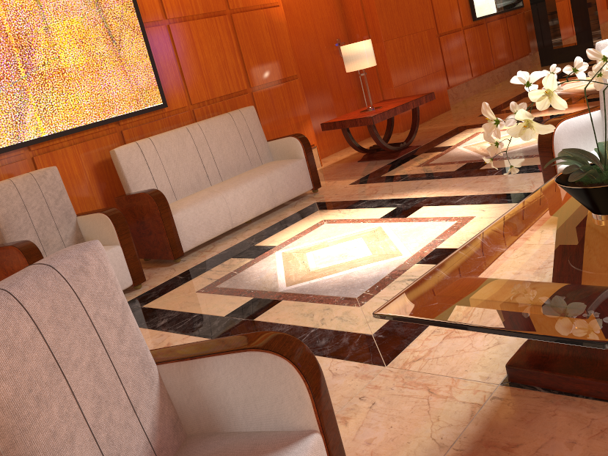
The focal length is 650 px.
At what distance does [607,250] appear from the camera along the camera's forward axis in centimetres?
201

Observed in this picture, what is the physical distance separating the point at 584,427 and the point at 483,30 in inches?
373

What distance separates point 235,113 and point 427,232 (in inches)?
103

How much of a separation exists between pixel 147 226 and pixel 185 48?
1.93 m

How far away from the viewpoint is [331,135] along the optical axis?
26.6 feet

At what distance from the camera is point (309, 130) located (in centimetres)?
725

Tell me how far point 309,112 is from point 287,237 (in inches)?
127

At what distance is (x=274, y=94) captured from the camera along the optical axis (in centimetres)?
686

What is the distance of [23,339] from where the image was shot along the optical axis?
147 cm

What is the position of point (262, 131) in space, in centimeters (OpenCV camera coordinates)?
(-40, -93, 626)

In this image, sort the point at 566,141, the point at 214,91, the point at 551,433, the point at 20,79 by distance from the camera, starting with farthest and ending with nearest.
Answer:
the point at 214,91
the point at 20,79
the point at 566,141
the point at 551,433

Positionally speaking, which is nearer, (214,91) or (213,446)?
(213,446)

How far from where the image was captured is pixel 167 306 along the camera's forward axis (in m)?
4.14

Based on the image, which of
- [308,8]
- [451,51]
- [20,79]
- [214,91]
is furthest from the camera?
[451,51]

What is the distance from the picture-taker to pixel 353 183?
6.19m

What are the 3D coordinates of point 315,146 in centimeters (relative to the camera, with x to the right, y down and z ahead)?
(13, -93, 736)

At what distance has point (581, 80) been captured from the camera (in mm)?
2210

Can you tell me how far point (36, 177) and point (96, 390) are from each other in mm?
3340

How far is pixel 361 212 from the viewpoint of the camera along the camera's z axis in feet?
16.7

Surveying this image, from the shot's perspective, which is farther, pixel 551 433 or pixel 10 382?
pixel 551 433

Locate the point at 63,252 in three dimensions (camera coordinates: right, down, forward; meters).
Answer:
(-0.62, 0.06, 1.71)

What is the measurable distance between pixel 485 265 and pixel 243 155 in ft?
13.5
